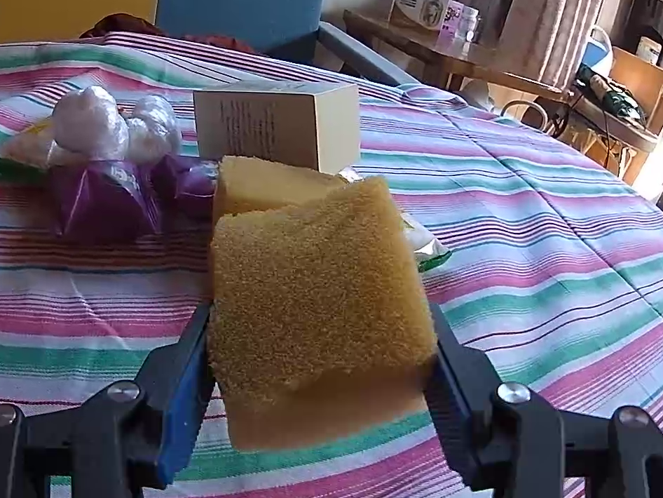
[request] What does the sponge measure across, in cm? Leave out the unit.
[reply] 5.3
[request] Please report the distance between the lens and the sponge. Use cm. Leave out the unit.
[reply] 10.1
